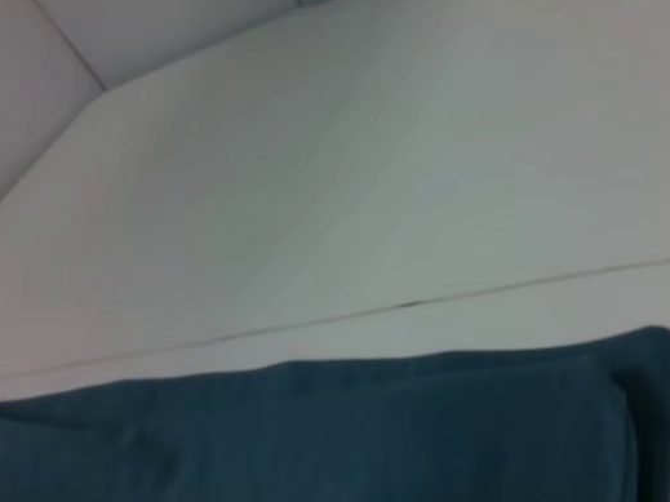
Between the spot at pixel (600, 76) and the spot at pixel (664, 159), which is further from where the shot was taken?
the spot at pixel (600, 76)
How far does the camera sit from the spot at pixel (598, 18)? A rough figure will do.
59 centimeters
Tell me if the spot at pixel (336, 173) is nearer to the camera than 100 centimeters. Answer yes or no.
yes
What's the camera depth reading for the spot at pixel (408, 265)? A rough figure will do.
47 centimeters
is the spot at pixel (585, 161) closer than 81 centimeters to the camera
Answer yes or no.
yes
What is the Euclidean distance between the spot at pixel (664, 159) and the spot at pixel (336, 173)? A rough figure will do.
26 centimeters
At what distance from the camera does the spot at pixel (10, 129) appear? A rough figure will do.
112 centimeters
